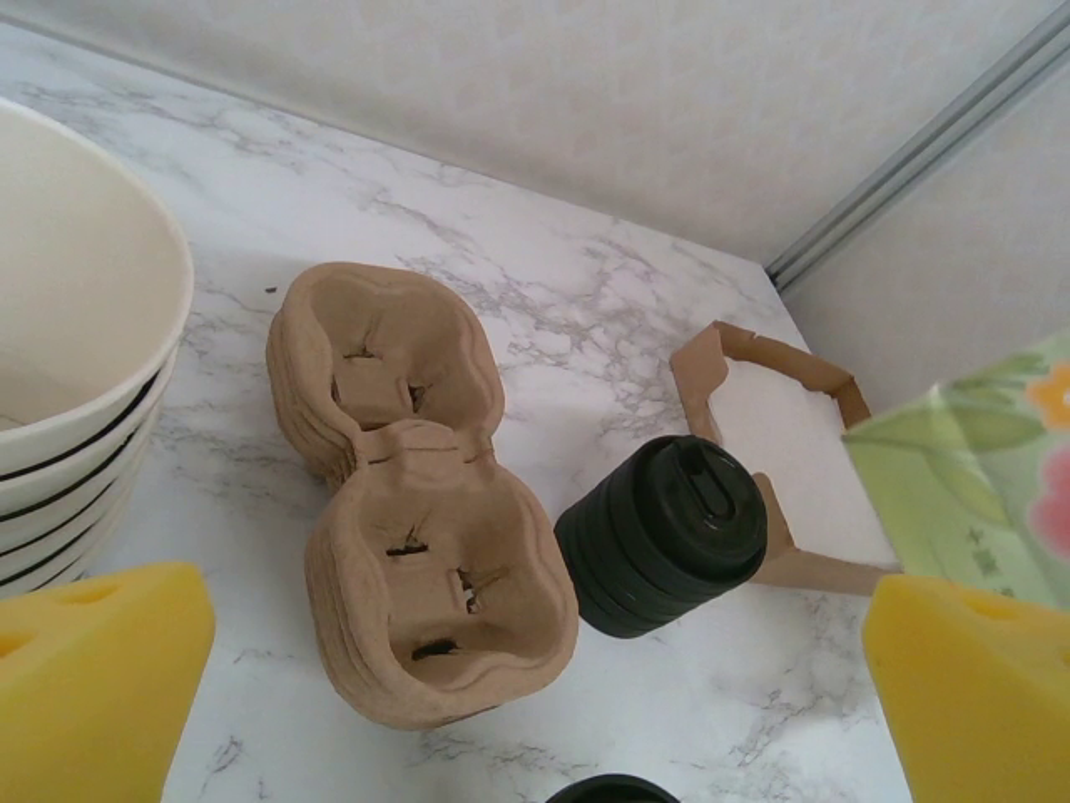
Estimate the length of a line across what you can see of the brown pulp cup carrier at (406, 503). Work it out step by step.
Actual size ≈ 21.0 cm
Endpoints: (327, 264), (476, 712)
Apparent size = sqrt((476 - 327)^2 + (712 - 264)^2) = 472 px
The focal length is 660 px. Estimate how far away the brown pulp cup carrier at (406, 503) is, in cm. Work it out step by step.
Depth = focal length * actual size / apparent size = 660 * 21.0 / 472 = 29.4 cm
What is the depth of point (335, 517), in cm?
25.1
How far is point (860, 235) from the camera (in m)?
0.799
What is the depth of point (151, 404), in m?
0.138
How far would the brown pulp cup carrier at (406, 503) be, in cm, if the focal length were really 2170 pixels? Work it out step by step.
Depth = focal length * actual size / apparent size = 2170 * 21.0 / 472 = 96.5 cm
